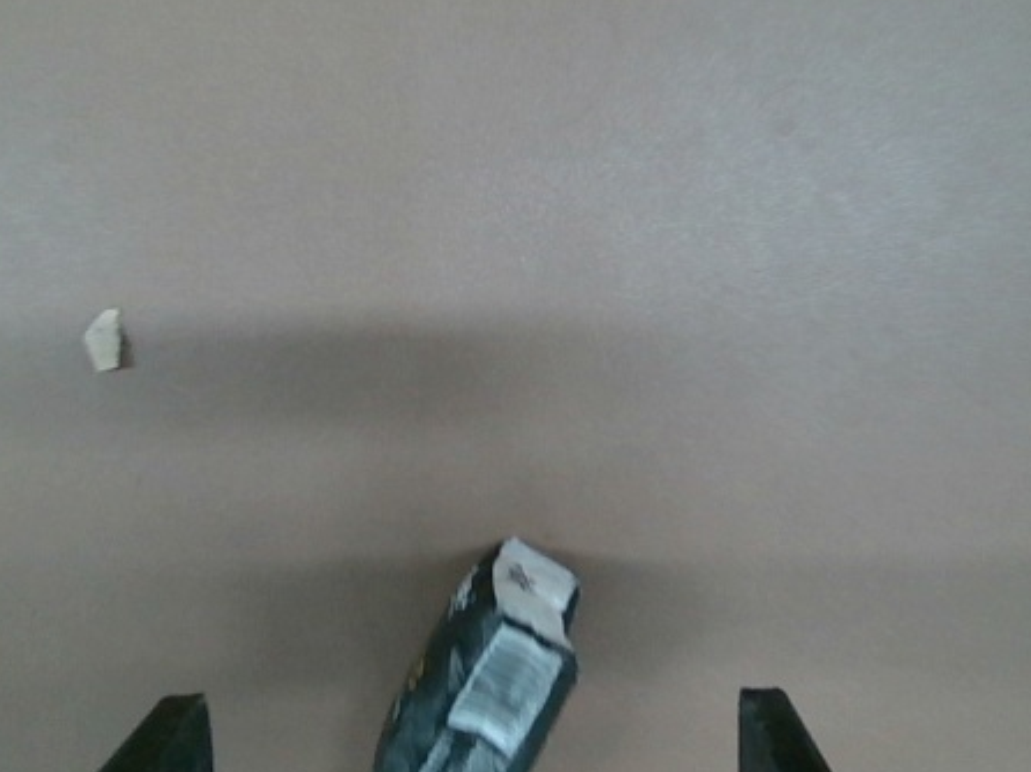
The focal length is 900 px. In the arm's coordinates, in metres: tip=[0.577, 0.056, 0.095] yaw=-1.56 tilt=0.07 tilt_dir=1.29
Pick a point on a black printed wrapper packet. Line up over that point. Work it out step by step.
Black printed wrapper packet: pixel (491, 680)
Spot straight below the gripper: (504, 604)
Gap right in the image ~ -0.002 m
Gap up in the image ~ -0.015 m
Image right, in the arm's axes = (cos(yaw), sin(yaw)) = (cos(-1.56), sin(-1.56)) = (0.011, -1.000)
Image up, in the arm's axes = (-sin(yaw), cos(yaw)) = (1.000, 0.011)
Move = gap right * image right + gap up * image up = -0.002 * (0.011, -1.000) + (-0.015) * (1.000, 0.011) = (-0.015, 0.002) m
Target = tip + move = (0.577, 0.056) + (-0.015, 0.002) = (0.562, 0.058) m
Distance to move = sqrt((-0.015)**2 + 0.002**2) = 0.015 m
Lined up already (within 0.02 m)? 0.015 < 0.02, so yes
